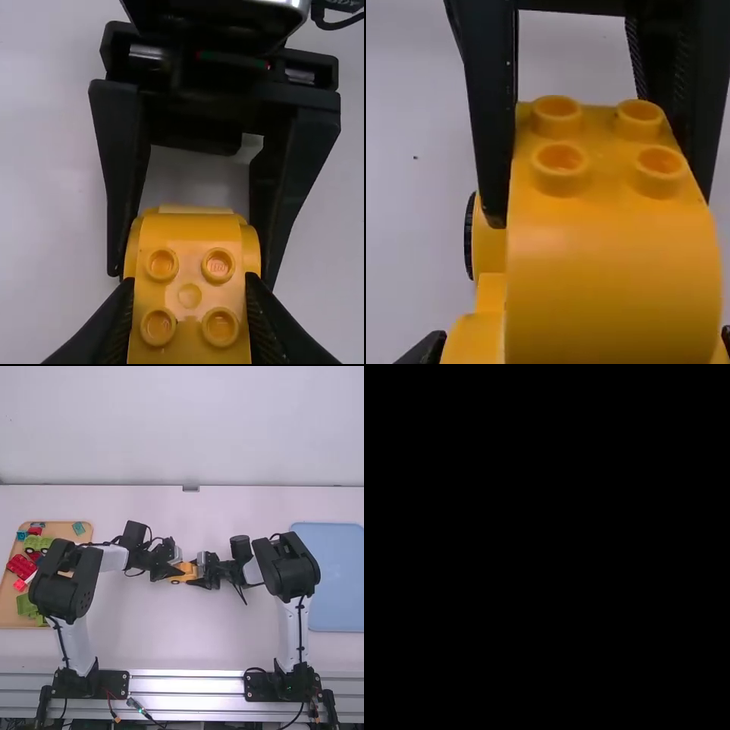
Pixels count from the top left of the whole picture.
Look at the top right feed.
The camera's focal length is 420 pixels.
TCP line-up move for the black wheel at x=468, y=236: 3 centimeters to the left and 2 centimeters up
